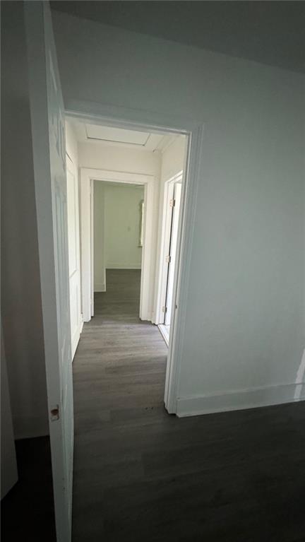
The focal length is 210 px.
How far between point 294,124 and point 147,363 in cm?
235

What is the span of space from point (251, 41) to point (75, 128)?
1.73 metres

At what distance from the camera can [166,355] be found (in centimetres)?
244

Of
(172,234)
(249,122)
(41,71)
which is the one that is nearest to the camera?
(41,71)

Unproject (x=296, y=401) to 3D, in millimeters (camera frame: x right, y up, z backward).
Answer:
(1302, -1178, -1905)

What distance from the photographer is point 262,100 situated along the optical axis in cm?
131

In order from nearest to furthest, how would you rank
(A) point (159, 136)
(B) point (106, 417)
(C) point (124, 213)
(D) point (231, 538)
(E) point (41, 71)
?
(E) point (41, 71)
(D) point (231, 538)
(B) point (106, 417)
(A) point (159, 136)
(C) point (124, 213)

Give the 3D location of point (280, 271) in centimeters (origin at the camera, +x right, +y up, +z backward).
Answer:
(96, 0, -159)

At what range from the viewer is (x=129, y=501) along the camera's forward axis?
44.0 inches

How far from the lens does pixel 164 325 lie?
125 inches

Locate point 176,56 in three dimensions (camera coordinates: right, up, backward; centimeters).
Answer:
(13, 119, -117)

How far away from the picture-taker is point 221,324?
158cm

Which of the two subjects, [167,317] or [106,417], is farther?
[167,317]

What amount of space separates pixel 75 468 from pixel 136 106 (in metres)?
2.13

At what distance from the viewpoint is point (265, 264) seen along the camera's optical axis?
155 centimetres

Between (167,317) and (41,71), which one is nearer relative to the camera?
(41,71)

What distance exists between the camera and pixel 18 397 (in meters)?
1.37

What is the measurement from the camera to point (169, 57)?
3.83 ft

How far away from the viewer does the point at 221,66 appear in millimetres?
1227

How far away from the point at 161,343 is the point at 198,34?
105 inches

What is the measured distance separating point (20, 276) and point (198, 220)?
1151mm

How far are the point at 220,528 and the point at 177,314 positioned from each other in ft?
3.52

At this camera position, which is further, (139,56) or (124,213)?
(124,213)
